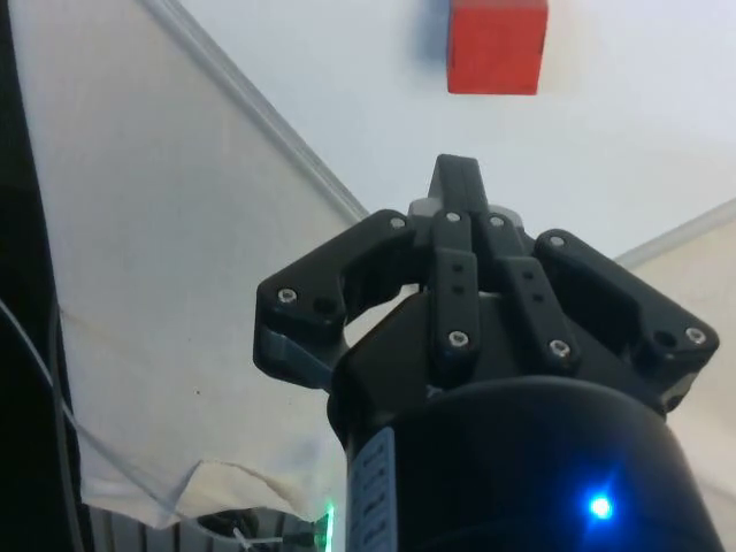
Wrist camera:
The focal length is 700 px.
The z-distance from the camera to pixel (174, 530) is 32.8 inches.
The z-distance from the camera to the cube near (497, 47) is 14.6 inches.
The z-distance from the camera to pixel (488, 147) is 18.9 inches.
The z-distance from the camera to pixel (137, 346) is 24.8 inches.
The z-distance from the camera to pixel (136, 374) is 25.8 inches.
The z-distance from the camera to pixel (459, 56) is 14.8 inches.
